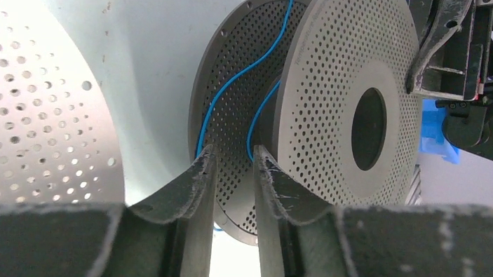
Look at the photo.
Gripper needs clearance from the white perforated spool at [29, 147]. Right or left? Format: JSON -> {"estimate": "right"}
Which direction, right or left, gets the grey spool at [244, 37] over to the white perforated spool at [29, 147]? Format: JSON -> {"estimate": "left"}
With the camera as the reference point, is the white perforated spool at [29, 147] closer or farther than the grey spool at [244, 37]? Format: JSON -> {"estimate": "closer"}
Judging by the image, which way, down or up, should the grey spool at [244, 37] go to reach the white perforated spool at [29, 147]? Format: JSON -> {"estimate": "down"}
